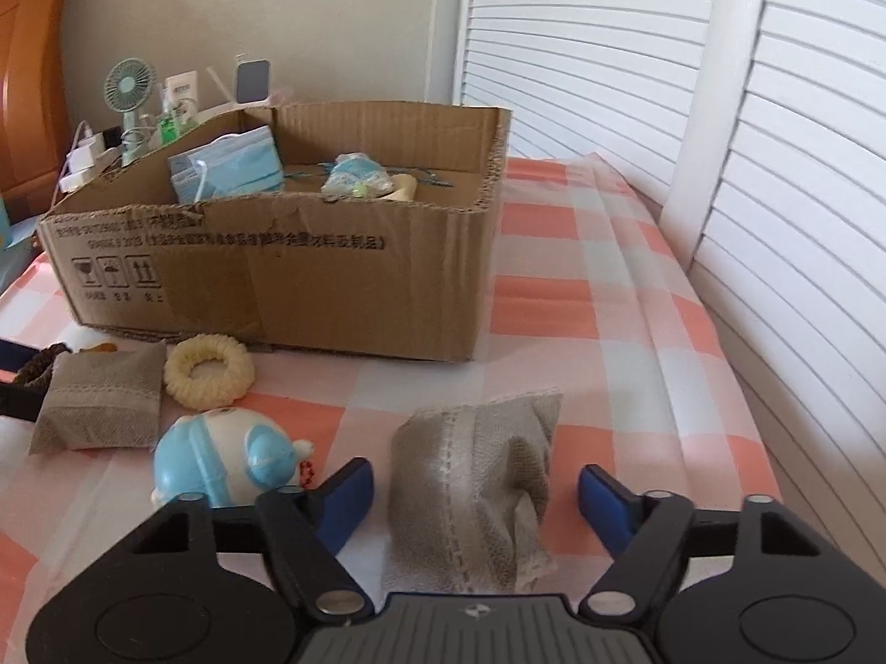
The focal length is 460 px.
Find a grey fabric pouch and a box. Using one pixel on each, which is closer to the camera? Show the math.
Grey fabric pouch: pixel (470, 468), depth ≈ 13.4 cm
Box: pixel (292, 268), depth ≈ 17.0 cm
Compare the depths: 13.4 < 17.0
Answer: grey fabric pouch
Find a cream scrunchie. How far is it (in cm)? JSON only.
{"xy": [217, 389], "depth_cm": 16.9}
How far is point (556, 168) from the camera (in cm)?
40.6
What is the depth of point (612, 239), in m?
0.310
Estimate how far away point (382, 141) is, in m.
0.356
